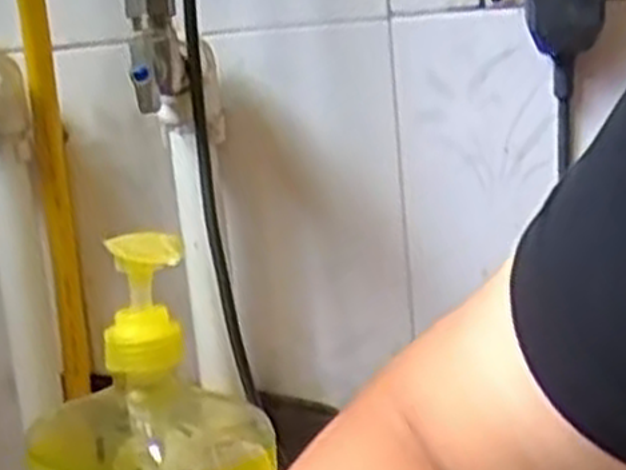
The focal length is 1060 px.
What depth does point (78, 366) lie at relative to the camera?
2.118ft

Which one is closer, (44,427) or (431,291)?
(44,427)

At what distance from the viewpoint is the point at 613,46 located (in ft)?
1.94

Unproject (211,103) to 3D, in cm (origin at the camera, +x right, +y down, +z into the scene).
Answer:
(-5.5, -7.1, 57.7)

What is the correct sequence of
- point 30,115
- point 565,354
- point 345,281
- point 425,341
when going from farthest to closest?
point 345,281 → point 30,115 → point 425,341 → point 565,354

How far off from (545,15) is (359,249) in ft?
0.60

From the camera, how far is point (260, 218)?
62.7cm

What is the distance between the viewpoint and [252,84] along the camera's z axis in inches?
24.08

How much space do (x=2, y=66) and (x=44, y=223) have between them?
10.7 cm

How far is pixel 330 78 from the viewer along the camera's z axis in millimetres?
618

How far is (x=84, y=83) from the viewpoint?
0.63m

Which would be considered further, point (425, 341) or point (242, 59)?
point (242, 59)

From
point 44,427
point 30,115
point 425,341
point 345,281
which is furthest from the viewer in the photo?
point 345,281

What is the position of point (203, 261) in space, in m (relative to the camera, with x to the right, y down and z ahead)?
(-0.061, 0.014, 0.594)

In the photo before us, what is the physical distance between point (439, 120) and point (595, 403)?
0.34 m

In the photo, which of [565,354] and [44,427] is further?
[44,427]

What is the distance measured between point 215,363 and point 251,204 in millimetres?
94

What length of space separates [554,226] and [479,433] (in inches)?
2.68

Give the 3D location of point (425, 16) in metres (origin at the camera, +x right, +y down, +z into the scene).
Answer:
(0.064, -0.124, 0.599)

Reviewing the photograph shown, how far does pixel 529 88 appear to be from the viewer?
0.61 meters

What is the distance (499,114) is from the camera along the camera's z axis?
0.61m

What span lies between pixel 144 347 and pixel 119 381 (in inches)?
1.00

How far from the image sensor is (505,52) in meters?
0.60
